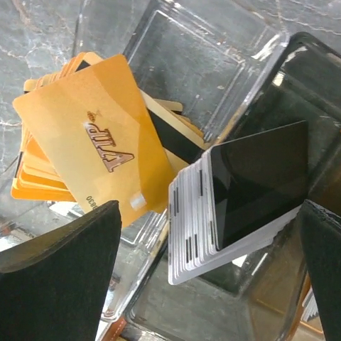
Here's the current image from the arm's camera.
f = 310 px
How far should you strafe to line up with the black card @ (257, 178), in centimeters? Right: 2.6 cm.
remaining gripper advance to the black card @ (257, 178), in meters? 0.019 m.
